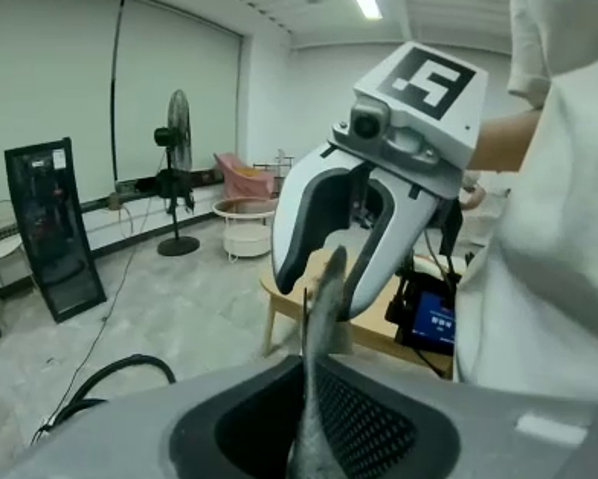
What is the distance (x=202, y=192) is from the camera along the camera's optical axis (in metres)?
2.84

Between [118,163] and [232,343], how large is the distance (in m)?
2.18

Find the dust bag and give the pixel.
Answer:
(319, 371)

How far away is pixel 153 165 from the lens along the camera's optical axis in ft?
7.68

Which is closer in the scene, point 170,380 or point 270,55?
point 170,380

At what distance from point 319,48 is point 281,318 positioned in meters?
4.17

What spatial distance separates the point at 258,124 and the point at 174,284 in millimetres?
2732

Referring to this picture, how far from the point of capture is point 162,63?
1.98 meters

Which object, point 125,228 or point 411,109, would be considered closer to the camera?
point 411,109

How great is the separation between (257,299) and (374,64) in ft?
12.12

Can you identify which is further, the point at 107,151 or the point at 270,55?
the point at 270,55

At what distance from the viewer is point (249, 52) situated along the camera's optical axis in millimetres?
2747

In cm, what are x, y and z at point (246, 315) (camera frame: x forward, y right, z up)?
(137.6, -32.9, -46.9)

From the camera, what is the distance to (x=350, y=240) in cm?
250.4

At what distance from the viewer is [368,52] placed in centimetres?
291.5

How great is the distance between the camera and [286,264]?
0.457 ft

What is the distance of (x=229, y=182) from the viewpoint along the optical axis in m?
2.74

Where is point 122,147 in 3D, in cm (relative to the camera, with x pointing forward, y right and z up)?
(196.7, -181.9, 95.3)
